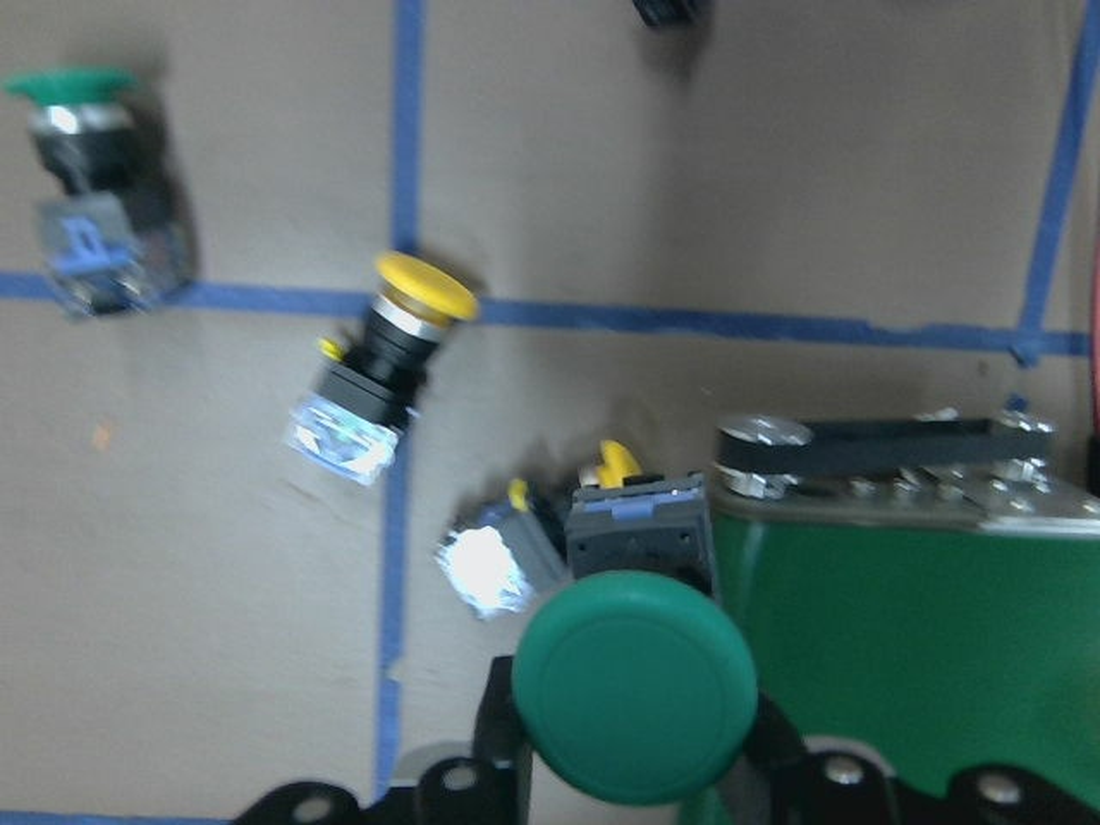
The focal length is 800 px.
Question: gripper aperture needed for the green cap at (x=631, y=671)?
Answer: Just about 0.038 meters.

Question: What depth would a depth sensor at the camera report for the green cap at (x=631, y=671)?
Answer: Depth: 0.123 meters.

